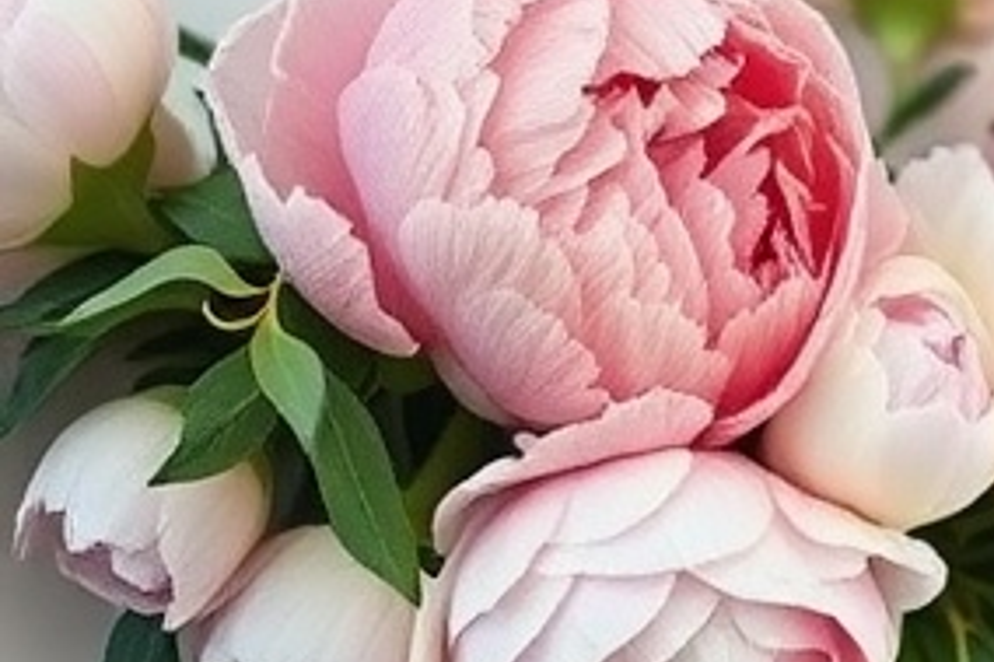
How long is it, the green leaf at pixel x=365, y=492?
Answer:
4.5 centimetres
